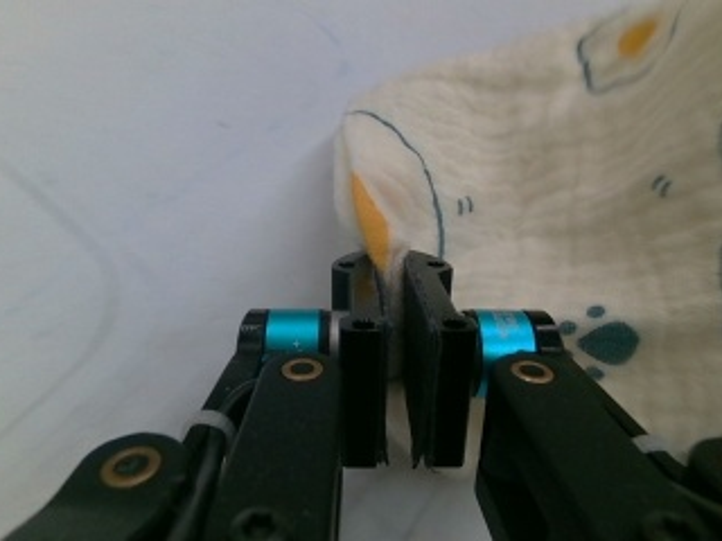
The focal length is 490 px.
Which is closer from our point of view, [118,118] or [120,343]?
[120,343]

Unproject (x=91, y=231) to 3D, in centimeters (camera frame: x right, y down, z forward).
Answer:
(-7.6, -1.1, 13.5)

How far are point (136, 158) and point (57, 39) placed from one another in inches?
2.77

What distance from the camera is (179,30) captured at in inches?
7.55

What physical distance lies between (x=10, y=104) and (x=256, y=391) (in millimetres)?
152

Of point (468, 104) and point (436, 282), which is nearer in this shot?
point (436, 282)

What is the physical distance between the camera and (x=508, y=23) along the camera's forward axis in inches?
9.49

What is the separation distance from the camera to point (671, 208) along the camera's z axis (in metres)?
0.146

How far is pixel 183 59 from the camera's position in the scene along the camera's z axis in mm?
182

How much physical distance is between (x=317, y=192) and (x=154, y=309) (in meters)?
0.062

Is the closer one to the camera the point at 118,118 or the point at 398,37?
the point at 118,118

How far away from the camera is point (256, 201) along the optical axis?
151mm

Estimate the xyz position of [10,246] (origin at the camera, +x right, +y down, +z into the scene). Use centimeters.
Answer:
(-9.5, -0.6, 12.7)

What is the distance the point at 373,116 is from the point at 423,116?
2.0cm

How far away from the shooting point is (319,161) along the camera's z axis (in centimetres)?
16.6

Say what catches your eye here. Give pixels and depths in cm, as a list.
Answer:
- cloth (585, 183): 16.6 cm

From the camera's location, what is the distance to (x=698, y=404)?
0.119m

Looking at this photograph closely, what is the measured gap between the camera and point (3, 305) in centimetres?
11.8
